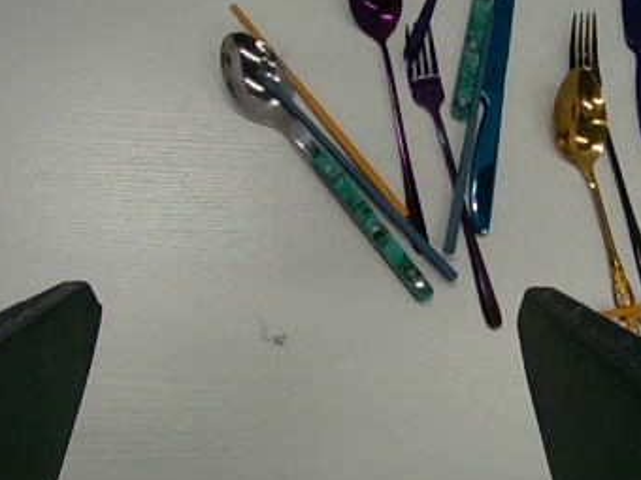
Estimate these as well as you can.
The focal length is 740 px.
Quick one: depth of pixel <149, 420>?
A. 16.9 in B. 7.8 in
A

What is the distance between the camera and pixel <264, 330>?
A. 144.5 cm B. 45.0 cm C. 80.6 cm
B

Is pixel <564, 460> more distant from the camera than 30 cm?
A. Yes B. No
B

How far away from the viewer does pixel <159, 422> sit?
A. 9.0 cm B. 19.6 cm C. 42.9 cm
C

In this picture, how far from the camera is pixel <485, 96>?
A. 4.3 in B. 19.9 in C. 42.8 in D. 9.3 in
B

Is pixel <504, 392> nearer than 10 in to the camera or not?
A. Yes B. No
B

